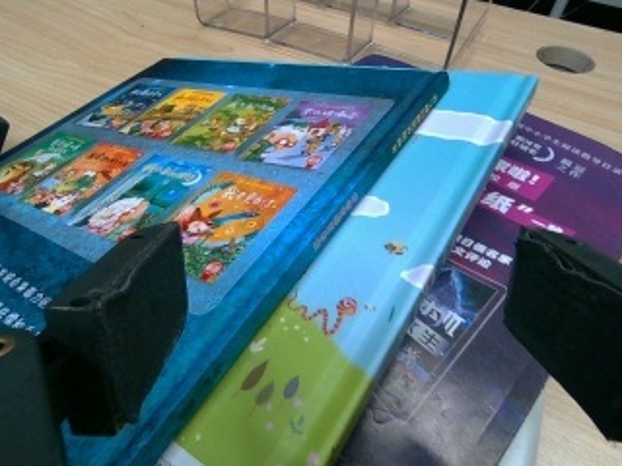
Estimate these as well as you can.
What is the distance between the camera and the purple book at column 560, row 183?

roughly 20.4 centimetres

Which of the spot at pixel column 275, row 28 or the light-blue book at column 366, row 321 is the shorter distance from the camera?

the light-blue book at column 366, row 321

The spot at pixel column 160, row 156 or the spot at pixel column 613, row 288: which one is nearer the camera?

the spot at pixel column 613, row 288

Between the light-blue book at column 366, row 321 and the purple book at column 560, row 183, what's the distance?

roughly 14.3 centimetres

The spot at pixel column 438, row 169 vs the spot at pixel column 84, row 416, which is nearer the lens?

the spot at pixel column 84, row 416

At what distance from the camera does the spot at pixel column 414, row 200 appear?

roughly 15.5 centimetres

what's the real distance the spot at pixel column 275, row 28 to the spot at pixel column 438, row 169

roughly 28.7 centimetres

